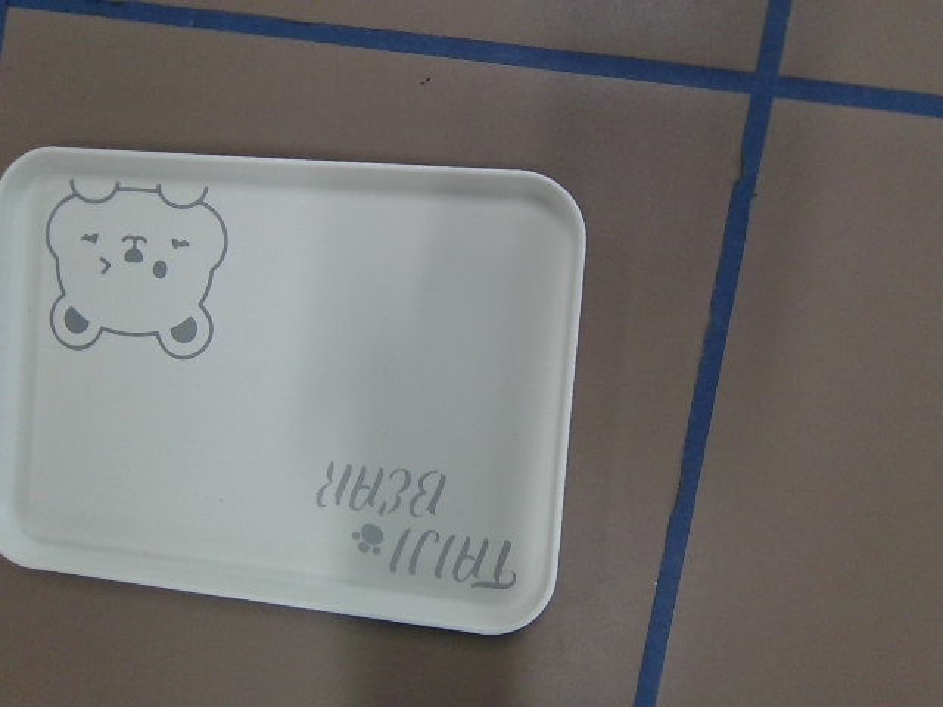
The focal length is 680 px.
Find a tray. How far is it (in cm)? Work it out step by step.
Location: (286, 374)
Endpoints: (272, 601), (295, 161)
Span in pixels = √((295 - 272)² + (601 - 161)²) = 441 px
True span ≈ 22.3 cm
Distance from the camera = focal length · true span / span in pixels = 680 · 22.3 / 441 = 34.4 cm
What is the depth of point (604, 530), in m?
0.330
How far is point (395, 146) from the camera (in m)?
0.339
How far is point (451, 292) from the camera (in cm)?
33.6
